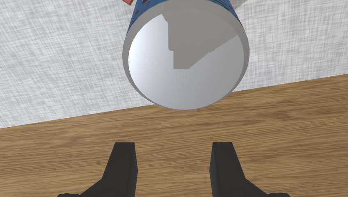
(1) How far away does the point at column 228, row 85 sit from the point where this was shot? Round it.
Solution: 16 centimetres
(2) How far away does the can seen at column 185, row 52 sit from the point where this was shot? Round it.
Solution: 15 centimetres
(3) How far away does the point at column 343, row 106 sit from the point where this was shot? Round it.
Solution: 32 centimetres
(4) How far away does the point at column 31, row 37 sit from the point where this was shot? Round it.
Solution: 26 centimetres
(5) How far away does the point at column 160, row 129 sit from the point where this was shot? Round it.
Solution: 34 centimetres
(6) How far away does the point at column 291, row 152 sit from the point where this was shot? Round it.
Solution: 37 centimetres
